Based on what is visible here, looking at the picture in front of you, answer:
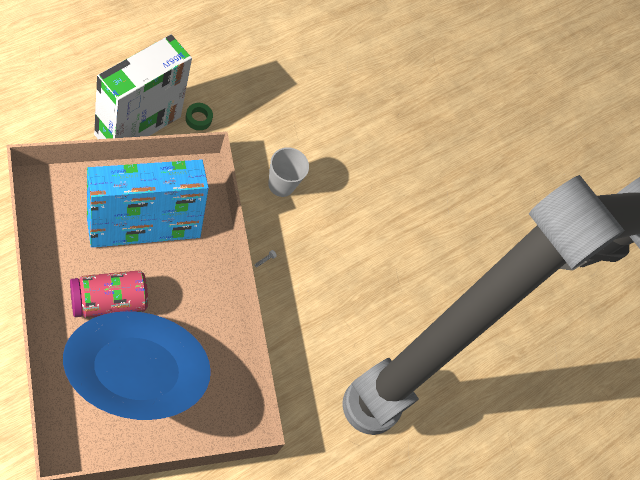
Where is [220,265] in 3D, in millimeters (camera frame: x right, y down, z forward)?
(-184, 47, 1874)

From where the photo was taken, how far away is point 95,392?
5.260 feet

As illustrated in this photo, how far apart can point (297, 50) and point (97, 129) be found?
1.537 ft

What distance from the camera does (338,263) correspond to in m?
1.934

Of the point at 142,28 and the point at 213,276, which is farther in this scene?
the point at 142,28

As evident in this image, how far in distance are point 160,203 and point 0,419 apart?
1.466ft

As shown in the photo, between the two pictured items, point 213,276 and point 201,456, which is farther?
point 213,276

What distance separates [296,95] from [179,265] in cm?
45.4

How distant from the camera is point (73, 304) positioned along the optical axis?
171.8 centimetres

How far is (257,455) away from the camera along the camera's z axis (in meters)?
1.733

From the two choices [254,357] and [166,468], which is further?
[254,357]

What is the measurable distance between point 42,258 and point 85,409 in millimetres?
287

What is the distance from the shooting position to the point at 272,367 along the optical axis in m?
1.819

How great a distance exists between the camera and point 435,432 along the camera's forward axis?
1837mm

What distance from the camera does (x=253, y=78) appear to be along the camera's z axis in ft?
6.768

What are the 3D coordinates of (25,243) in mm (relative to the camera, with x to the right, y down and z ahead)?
(-525, 6, 1807)

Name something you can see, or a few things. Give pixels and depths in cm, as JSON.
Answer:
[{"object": "cup", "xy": [287, 170], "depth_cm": 197.1}]

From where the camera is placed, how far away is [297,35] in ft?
6.993
